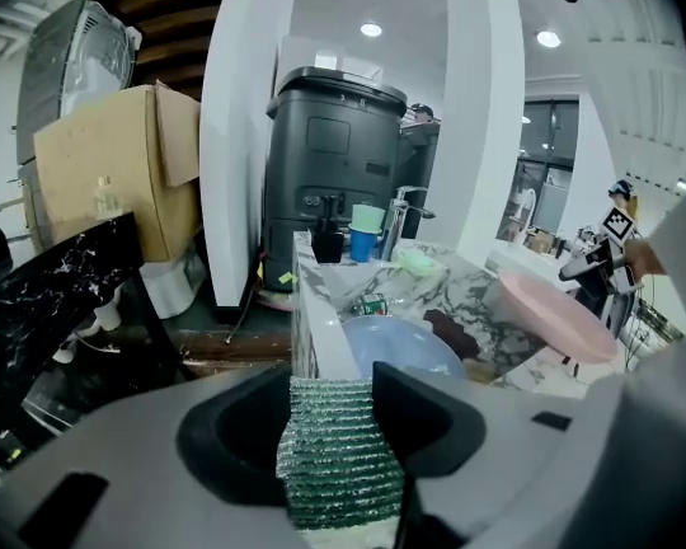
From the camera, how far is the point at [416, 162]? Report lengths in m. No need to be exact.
~0.94 meters.
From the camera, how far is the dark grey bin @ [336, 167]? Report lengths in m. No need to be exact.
~0.67 meters.
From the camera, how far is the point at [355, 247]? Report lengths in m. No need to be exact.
~0.42 meters.
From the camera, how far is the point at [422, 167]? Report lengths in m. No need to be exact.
~0.91 meters.
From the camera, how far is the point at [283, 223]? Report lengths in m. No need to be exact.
~0.72 meters.
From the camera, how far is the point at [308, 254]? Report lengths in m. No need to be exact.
~0.33 meters.
